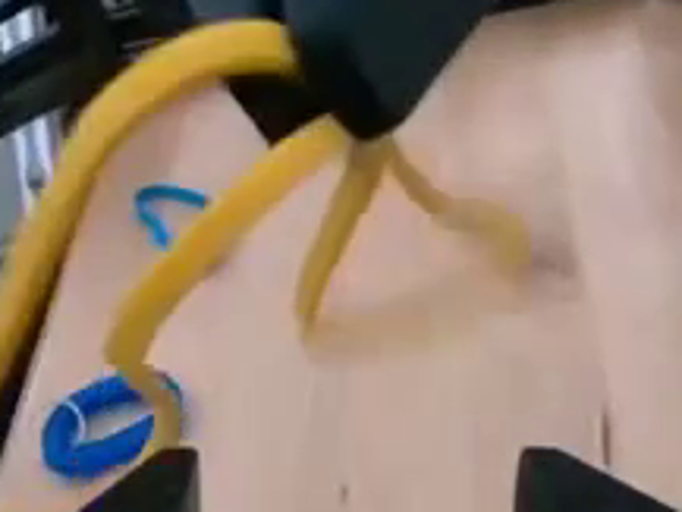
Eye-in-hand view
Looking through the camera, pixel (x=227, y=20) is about 8.1 centimetres away.
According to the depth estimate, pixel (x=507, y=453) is 34.4 centimetres from the camera.
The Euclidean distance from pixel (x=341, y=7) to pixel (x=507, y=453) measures 28.7 centimetres.
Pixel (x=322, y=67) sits 7.7 centimetres from the camera.
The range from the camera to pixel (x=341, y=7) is 7.6 centimetres.
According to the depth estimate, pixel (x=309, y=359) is 39.9 centimetres from the camera.
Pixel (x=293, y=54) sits 7.6 centimetres from the camera.
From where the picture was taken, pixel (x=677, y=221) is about 40.7 centimetres away.
